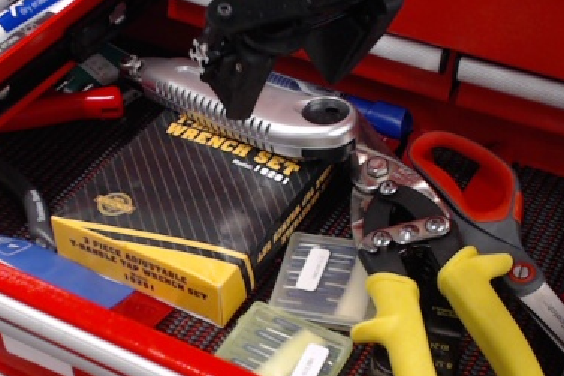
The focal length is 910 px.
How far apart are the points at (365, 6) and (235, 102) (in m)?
0.066
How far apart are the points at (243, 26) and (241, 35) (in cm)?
1.2
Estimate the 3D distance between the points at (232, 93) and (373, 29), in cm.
6.6
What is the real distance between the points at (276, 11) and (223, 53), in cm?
2.4
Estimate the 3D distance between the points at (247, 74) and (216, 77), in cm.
4.0
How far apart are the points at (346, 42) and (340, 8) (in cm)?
5.4
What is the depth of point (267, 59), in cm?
33.0
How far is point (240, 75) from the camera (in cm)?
33.3
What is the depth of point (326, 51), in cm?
39.6
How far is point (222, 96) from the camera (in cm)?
37.0
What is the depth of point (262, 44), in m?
0.330
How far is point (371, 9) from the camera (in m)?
0.359
